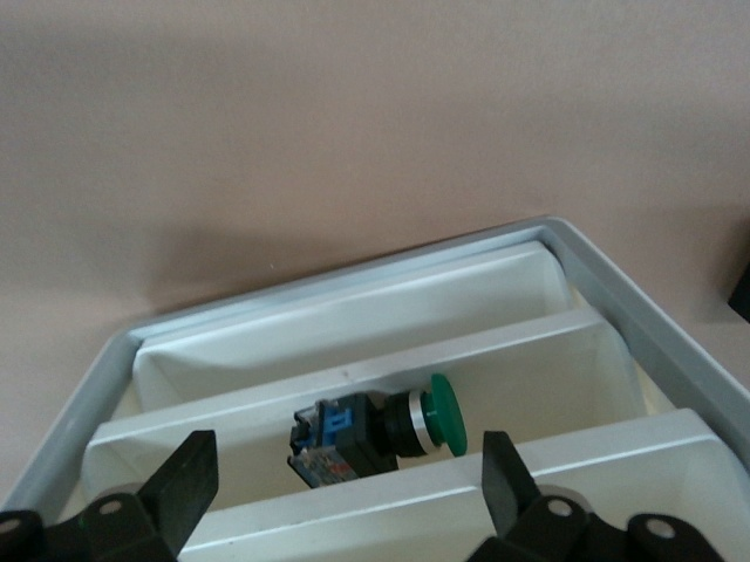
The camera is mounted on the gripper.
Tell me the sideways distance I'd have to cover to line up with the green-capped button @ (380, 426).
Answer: Right by 11 mm
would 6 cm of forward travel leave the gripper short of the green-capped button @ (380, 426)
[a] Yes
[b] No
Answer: b
